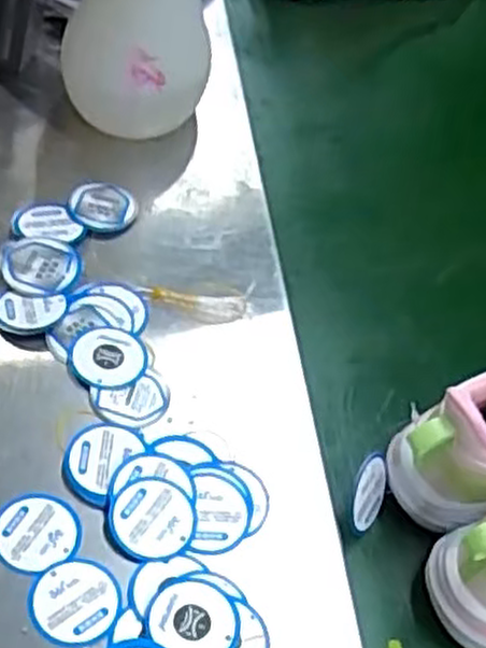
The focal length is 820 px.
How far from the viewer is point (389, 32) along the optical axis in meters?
0.835

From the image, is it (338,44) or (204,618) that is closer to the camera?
(204,618)

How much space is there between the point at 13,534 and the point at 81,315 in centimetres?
16.0

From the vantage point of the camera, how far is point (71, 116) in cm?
65.8

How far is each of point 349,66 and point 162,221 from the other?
28.3 centimetres

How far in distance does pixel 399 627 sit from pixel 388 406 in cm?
15.6

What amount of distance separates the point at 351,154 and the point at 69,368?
0.334 meters

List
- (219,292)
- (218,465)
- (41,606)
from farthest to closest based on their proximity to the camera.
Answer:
1. (219,292)
2. (218,465)
3. (41,606)

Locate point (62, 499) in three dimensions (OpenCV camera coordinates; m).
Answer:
(-0.102, 0.100, 0.453)

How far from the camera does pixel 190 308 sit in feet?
1.851

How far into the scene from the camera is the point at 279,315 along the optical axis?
1.865ft

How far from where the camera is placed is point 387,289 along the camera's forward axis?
0.642 m

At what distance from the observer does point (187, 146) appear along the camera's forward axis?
0.687 m

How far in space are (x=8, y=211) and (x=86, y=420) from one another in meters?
0.181

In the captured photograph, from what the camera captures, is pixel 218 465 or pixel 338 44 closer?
pixel 218 465

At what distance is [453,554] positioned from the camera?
45.9 cm

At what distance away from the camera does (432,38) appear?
84.4 centimetres

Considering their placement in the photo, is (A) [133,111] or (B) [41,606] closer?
(B) [41,606]

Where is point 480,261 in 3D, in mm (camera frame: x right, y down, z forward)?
(178, -43, 686)

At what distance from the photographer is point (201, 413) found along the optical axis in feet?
1.671

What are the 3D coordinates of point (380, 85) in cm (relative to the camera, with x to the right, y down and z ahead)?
(11.3, -19.8, 78.6)

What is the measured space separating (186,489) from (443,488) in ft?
0.478

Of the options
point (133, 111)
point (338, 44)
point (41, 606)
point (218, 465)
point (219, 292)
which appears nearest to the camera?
point (41, 606)
